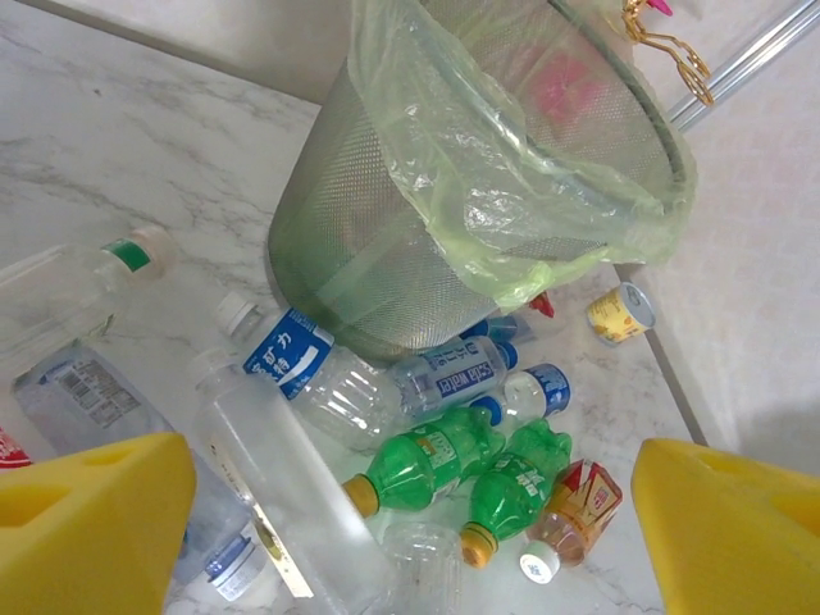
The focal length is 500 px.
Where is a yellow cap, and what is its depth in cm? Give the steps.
Position in the image: (479, 545)
Endpoints: (460, 535), (491, 556)
Apparent size = √((491 - 460)² + (556 - 535)²) = 37 px
True size ≈ 2.9 cm
Depth = focal length × true size / apparent size = 500 × 2.9 / 37 = 39.2 cm
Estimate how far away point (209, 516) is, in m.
0.313
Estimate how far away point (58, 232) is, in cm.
38.4
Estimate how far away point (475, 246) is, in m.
0.293
